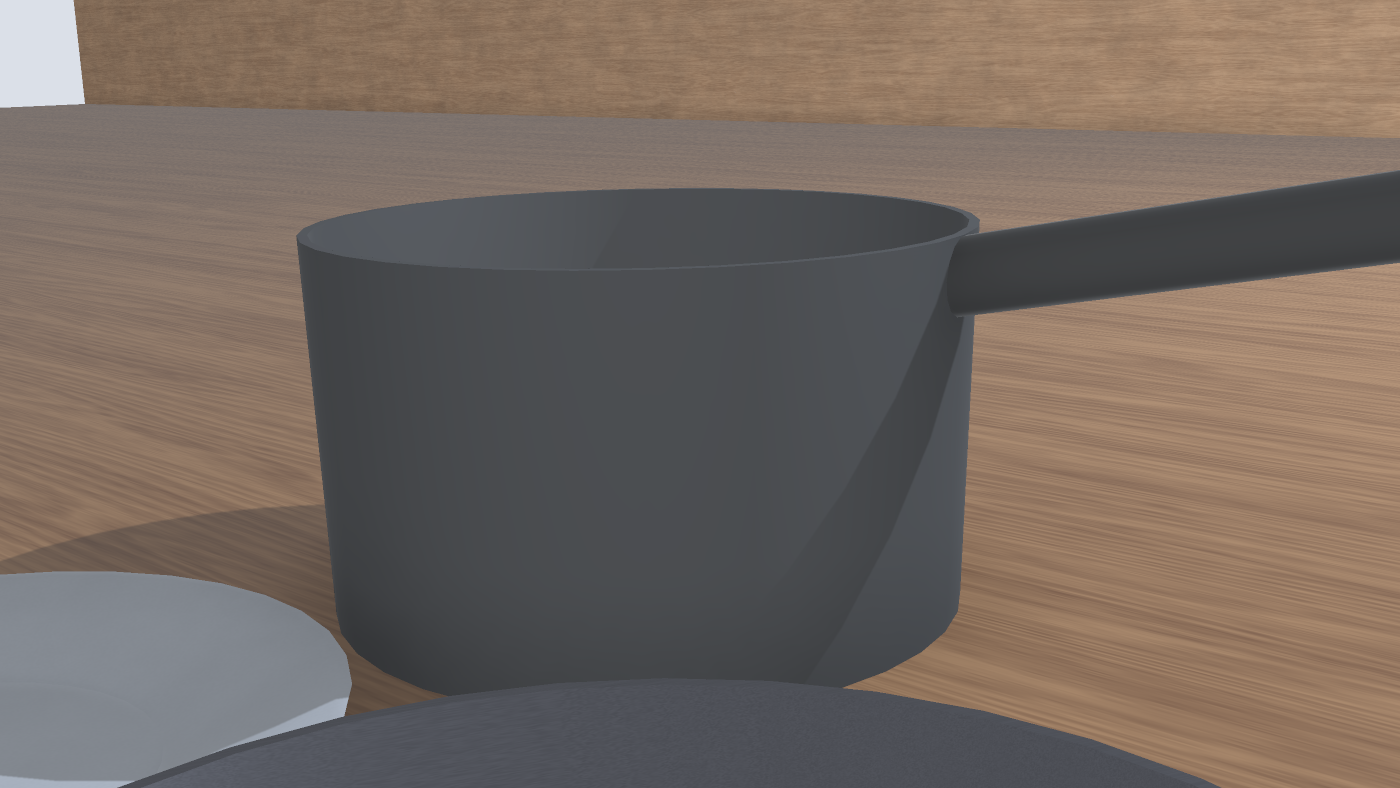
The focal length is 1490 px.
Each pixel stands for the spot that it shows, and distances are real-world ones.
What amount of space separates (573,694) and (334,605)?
191mm

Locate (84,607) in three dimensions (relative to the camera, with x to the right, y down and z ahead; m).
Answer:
(-0.174, 0.060, 0.421)

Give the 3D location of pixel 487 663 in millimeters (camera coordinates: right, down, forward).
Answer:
(-55, 69, 384)

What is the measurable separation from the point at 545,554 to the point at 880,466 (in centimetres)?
8.9

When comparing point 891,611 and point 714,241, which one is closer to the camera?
point 891,611

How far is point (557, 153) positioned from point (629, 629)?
79.35 inches

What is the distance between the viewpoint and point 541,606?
374 millimetres

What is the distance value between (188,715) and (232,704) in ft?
0.041

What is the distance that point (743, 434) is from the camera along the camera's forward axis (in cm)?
36.4

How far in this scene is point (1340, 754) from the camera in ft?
1.159

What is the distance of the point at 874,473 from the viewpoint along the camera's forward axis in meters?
0.386

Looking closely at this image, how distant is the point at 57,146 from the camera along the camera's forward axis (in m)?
2.718

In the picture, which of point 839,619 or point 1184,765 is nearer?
point 1184,765

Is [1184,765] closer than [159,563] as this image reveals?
Yes

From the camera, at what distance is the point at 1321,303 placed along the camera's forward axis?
0.937 metres

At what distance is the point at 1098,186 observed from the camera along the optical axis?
5.517 ft

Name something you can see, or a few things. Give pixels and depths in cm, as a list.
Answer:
- pot (701, 413): 36.0 cm

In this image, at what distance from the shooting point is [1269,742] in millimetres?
360
